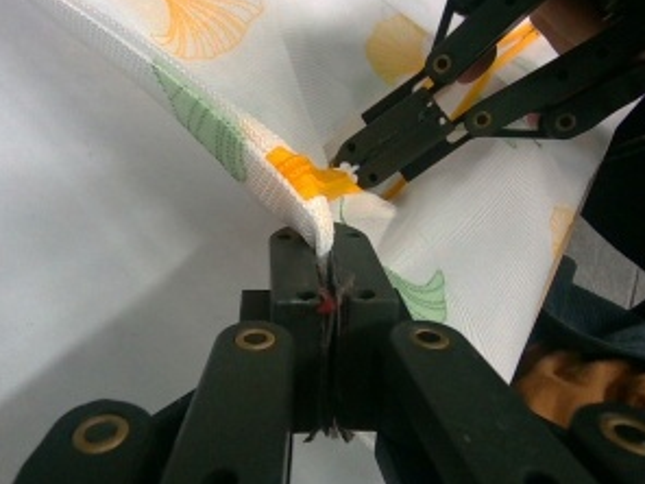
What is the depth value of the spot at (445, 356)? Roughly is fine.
7 cm.
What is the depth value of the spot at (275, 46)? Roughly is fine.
21 cm.
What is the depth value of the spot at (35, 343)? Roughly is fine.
11 cm.
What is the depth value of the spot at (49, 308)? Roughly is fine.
11 cm.
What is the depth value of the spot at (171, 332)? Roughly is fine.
13 cm.
